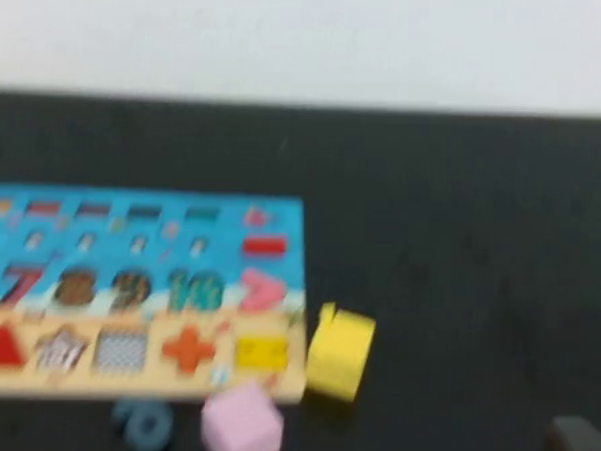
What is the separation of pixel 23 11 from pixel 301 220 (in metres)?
0.319

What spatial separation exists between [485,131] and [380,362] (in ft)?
0.966

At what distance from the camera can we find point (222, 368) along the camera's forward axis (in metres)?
0.510

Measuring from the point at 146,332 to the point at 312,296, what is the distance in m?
0.118

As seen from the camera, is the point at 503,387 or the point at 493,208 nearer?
the point at 503,387

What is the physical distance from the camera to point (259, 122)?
2.339ft

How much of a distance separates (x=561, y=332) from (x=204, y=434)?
0.260 metres

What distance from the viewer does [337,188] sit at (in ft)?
2.151

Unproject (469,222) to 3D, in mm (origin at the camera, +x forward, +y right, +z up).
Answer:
(639, 132, 2)

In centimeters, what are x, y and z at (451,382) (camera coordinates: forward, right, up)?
(51.9, 9.7, -10.0)

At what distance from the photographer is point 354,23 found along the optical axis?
0.723 m

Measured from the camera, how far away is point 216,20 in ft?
2.361

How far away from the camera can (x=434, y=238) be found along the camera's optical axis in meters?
0.621

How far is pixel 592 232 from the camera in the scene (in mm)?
647

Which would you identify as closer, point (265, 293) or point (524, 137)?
point (265, 293)

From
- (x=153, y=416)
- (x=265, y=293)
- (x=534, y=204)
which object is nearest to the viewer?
(x=153, y=416)

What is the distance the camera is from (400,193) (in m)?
0.658

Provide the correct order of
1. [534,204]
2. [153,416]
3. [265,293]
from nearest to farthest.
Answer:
[153,416] < [265,293] < [534,204]

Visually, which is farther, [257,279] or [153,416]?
[257,279]

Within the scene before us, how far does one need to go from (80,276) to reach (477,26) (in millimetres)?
410

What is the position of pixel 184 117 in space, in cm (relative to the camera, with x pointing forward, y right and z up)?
(71.1, -10.2, 9.6)

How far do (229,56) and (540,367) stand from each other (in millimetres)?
388

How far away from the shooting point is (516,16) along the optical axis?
0.726m
